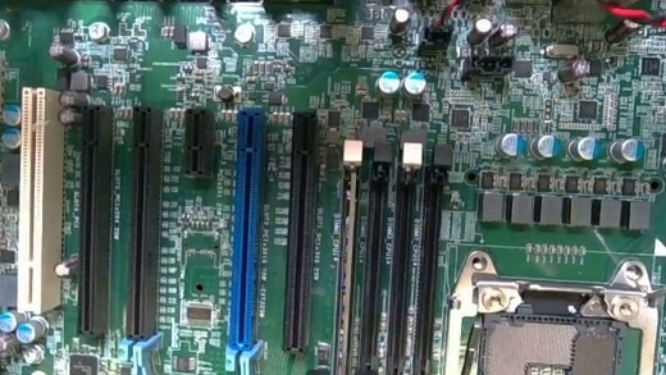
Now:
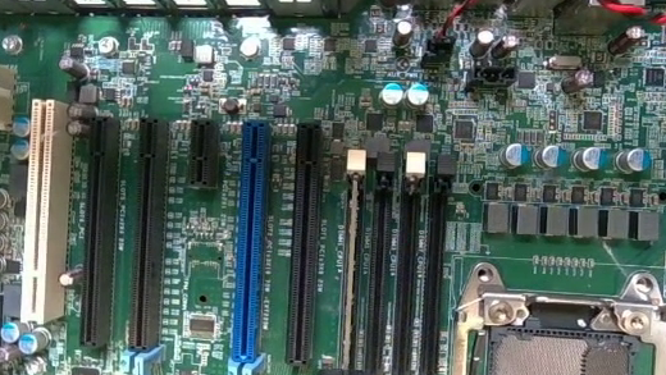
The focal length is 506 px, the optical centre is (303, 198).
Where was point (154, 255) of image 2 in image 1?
[150, 244]
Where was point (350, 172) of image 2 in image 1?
[346, 162]
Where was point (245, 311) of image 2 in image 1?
[242, 299]
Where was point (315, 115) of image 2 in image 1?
[311, 104]
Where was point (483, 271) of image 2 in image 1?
[477, 260]
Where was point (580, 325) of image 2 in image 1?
[571, 312]
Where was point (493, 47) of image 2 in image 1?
[491, 36]
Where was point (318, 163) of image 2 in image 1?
[314, 152]
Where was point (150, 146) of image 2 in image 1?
[144, 135]
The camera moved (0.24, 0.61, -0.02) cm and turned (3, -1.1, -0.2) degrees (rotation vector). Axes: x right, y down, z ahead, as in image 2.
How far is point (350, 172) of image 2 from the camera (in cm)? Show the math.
Match in image 1: (346, 162)
Lens distortion: small
Without the rotation = (346, 162) rotated by (-3, 1.1, 0.2) degrees = (356, 189)
Parallax in y = 189 − 172 = 17 px
Pixels from centre = 189 − 198 = -9 px
Depth = (focal length × move down − pixels from centre × move ahead) / parallax = (506 × 0.61 − (-9) × (-0.02)) / 17 = (308.66 − 0.18) / 17 = 308.48 / 17 = 18.1 cm
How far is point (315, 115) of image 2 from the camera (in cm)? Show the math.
Match in image 1: (311, 104)
Lens distortion: small
Without the rotation = (311, 104) rotated by (-3, 1.1, 0.2) degrees = (321, 131)
Parallax in y = 131 − 115 = 16 px
Pixels from centre = 131 − 198 = -67 px
Depth = (focal length × move down − pixels from centre × move ahead) / parallax = (506 × 0.61 − (-67) × (-0.02)) / 16 = (308.66 − 1.34) / 16 = 307.32 / 16 = 19.2 cm
